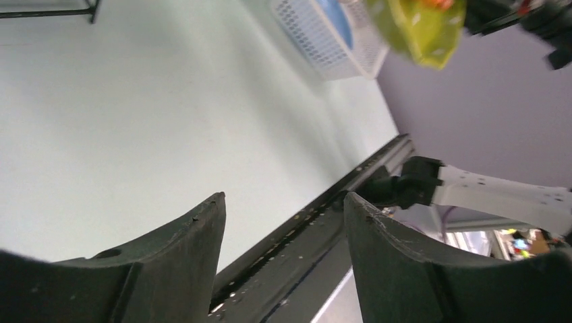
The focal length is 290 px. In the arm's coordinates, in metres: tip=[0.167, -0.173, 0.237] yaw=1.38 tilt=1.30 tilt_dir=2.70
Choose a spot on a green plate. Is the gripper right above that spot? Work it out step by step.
Green plate: pixel (419, 28)
Going straight down, the gripper lands at: (144, 232)
Offset right in the picture ~ 0.066 m
Offset up in the picture ~ 0.111 m
Picture right, in the arm's axes = (cos(yaw), sin(yaw)) = (cos(1.38), sin(1.38)) = (0.190, 0.982)
Picture up, in the arm's axes = (-sin(yaw), cos(yaw)) = (-0.982, 0.190)
Move = offset right * picture right + offset up * picture up = 0.066 * (0.190, 0.982) + 0.111 * (-0.982, 0.190) = (-0.096, 0.086) m
New position = tip + move = (0.167, -0.173) + (-0.096, 0.086) = (0.071, -0.087) m
Length of the move = sqrt((-0.096)**2 + 0.086**2) = 0.129 m
Lined up (within 0.02 m)? 0.129 >= 0.02, so no
